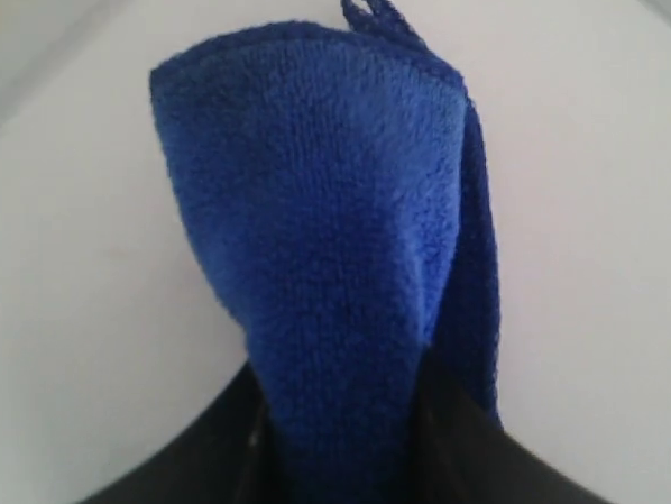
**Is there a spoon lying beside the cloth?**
No, there isn't.

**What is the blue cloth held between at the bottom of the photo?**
The dark gripper fingers

**Has pixel 640,153 got more than 7.9 inches of space between it and the camera?**
no

**Determine the additional camera distance of pixel 539,262 over pixel 393,362. Give it in inches.**
By about 2.4 inches.

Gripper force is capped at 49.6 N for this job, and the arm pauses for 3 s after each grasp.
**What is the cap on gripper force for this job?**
The gripper force is capped at 49.6 N.

**Pixel 65,419 or the blue cloth near 333,262: which one is nearer the camera?**
The blue cloth near 333,262, by the look of it.

**Please give distance of the blue cloth near 333,262 from pixel 334,498. Give it in inches.**
Around 1.4 inches, point to point.

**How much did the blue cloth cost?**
The photo can't show what the cloth cost.

